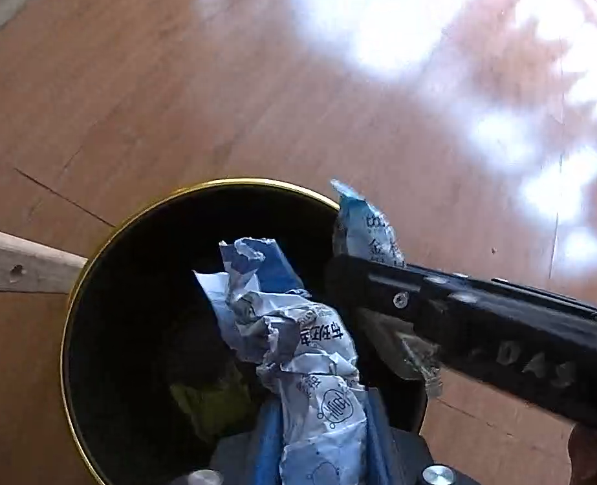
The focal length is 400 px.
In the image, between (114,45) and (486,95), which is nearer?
(114,45)

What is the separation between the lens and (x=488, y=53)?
2.789ft

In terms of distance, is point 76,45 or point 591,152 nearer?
point 76,45

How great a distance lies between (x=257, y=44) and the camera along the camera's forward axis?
63.4cm

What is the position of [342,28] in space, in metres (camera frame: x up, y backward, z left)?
(0.430, -0.710, -0.080)

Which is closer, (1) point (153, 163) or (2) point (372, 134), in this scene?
(1) point (153, 163)

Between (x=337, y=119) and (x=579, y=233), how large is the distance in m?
0.575

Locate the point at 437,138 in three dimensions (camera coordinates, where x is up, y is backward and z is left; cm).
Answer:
(19.1, -66.2, -24.2)

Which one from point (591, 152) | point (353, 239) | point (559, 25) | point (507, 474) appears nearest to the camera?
point (353, 239)

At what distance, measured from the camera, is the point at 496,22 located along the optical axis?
3.116 ft

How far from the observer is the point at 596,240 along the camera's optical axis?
2.388ft

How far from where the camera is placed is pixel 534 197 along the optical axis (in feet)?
2.278

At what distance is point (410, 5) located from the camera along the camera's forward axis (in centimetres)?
82.6

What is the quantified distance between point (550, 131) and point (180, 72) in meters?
0.824

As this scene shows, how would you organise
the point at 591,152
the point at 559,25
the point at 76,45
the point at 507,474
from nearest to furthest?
the point at 507,474 < the point at 76,45 < the point at 591,152 < the point at 559,25

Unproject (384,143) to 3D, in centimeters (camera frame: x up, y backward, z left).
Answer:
(16.2, -61.9, -13.6)

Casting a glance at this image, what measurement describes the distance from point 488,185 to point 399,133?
0.625 ft

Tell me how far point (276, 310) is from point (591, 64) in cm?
174.4

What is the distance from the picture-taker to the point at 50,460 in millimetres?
335

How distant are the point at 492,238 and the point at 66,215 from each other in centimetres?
64.5

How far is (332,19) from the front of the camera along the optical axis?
71.5cm

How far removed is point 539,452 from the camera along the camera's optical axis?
50.8 centimetres

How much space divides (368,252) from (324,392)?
55mm
